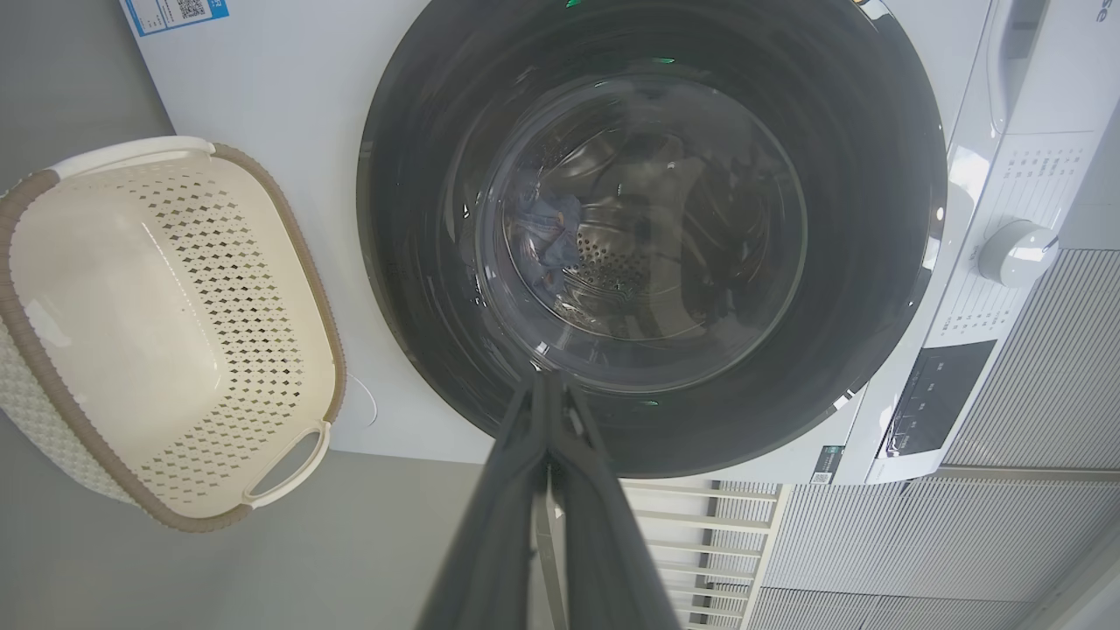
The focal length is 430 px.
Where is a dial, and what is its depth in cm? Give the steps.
Pixel: (1015, 251)
Opposite edges: (1003, 285), (1027, 220)
Apparent span = sqrt((1027 - 1003)^2 + (285 - 220)^2) = 69 px
Actual span: about 5.4 cm
Depth = focal length * actual span / apparent span = 430 * 5.4 / 69 = 33.7 cm
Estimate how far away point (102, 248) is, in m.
0.367
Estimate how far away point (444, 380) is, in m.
0.423
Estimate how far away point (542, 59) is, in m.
0.307
